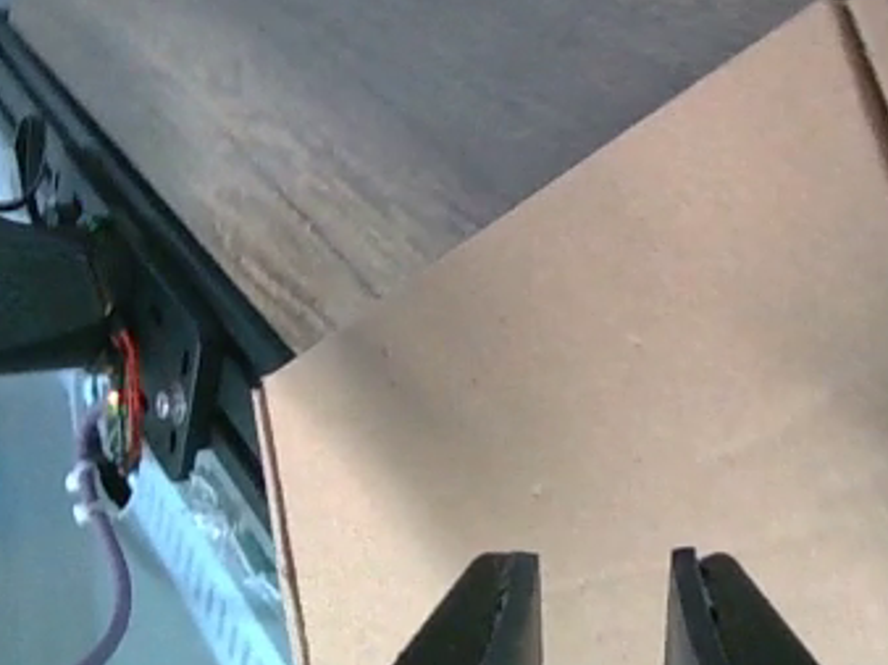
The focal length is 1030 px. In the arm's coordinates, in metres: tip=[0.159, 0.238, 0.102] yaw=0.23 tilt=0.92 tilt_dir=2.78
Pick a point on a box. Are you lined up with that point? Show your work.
Box: pixel (834, 327)
Spot straight below the gripper: (848, 535)
Offset right in the picture ≈ -0.001 m
Offset up in the picture ≈ 0.025 m
Picture right, in the arm's axes = (cos(yaw), sin(yaw)) = (cos(0.23), sin(0.23)) = (0.974, 0.228)
Picture up, in the arm's axes = (-sin(yaw), cos(yaw)) = (-0.228, 0.974)
Move = offset right × picture right + offset up × picture up = -0.001 × (0.974, 0.228) + 0.025 × (-0.228, 0.974) = (-0.007, 0.024) m
Goal = tip + move = (0.159, 0.238) + (-0.007, 0.024) = (0.152, 0.262) m
Length of the move = √((-0.007)² + 0.024²) = 0.025 m
Lined up (within 0.02 m)? 0.025 ≥ 0.02, so no
